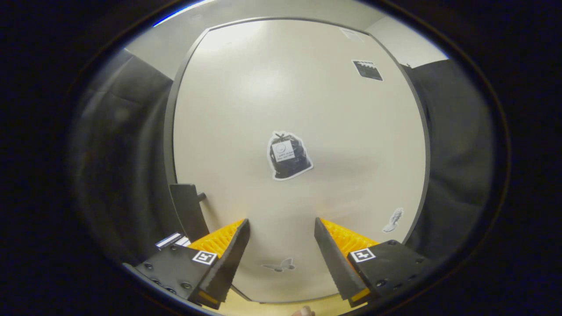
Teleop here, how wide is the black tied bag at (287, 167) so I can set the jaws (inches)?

1.4

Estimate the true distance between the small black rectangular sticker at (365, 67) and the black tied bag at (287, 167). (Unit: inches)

7.6

